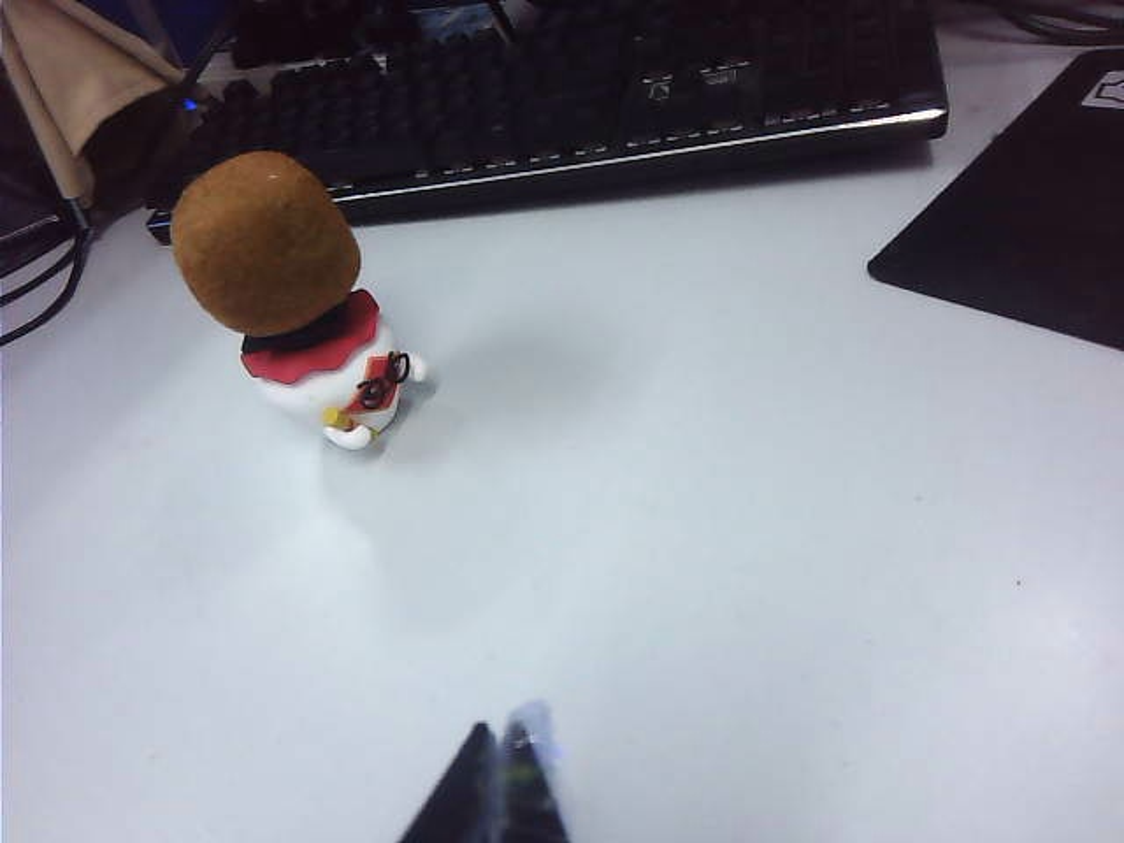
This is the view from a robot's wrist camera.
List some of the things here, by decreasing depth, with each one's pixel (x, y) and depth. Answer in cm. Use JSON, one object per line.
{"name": "black cable", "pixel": [78, 255], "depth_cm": 49.1}
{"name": "beige cloth", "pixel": [71, 69], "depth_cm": 46.7}
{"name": "black keyboard", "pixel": [596, 95], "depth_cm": 40.3}
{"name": "black mouse pad", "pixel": [1031, 230], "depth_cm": 31.3}
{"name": "figurine with brown head", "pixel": [259, 243], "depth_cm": 24.7}

